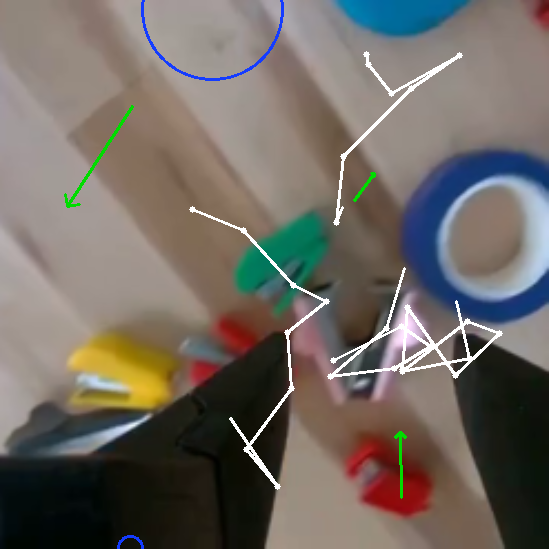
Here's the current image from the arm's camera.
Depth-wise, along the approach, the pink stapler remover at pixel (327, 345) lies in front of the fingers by 7.3cm.
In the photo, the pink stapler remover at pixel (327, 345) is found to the left of the gripper.
